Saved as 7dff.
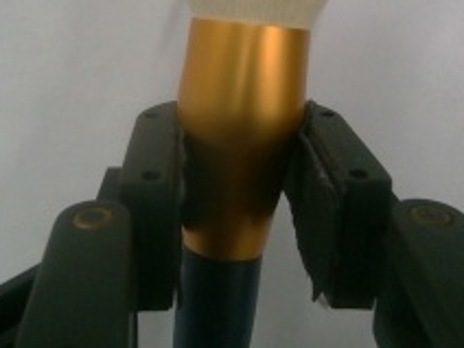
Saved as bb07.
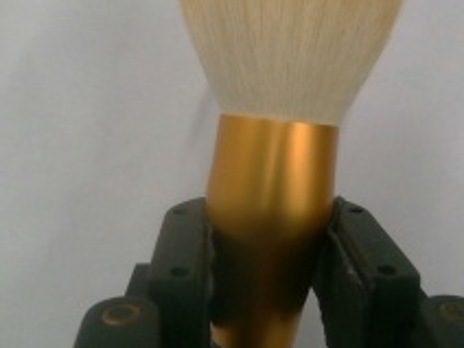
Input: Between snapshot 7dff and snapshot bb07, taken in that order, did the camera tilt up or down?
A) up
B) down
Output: A)
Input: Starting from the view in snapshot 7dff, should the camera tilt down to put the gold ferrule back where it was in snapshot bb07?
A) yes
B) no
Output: B)
